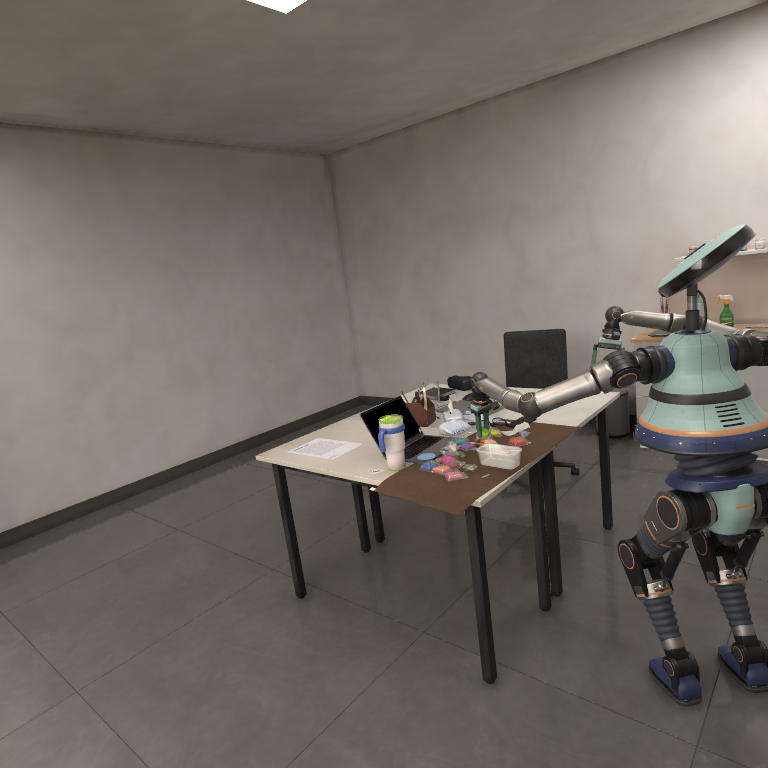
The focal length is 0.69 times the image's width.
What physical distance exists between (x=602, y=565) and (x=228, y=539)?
85.60 inches

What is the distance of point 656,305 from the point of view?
4095 mm

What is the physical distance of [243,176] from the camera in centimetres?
505.0

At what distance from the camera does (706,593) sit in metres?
2.298

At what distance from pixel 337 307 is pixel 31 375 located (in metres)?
3.077

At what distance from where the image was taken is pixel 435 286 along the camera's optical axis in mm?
5337

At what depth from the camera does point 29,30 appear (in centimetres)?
250.1

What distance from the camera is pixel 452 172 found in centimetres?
492.1

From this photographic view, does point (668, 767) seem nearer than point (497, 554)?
Yes

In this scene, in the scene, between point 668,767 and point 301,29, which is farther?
point 301,29

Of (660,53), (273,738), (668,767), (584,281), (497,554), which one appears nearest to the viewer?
(668,767)

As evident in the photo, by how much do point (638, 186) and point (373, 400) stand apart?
3.441m

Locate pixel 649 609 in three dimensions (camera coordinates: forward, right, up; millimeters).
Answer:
(1859, 913, -776)

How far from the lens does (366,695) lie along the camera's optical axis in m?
1.990

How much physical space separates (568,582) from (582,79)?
3.611 meters

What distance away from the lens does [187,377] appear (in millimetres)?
4696

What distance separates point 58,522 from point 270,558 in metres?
1.943

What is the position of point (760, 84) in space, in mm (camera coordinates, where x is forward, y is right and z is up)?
(3404, 2372, 1887)

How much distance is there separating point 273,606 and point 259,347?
3080 mm

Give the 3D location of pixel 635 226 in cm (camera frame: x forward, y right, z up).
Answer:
(405.7, 188.8, 118.3)

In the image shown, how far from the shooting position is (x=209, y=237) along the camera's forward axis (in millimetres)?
4807

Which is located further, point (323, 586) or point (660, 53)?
point (660, 53)

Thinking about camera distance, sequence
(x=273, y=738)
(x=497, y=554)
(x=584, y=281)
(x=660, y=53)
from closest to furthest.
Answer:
(x=273, y=738), (x=497, y=554), (x=660, y=53), (x=584, y=281)
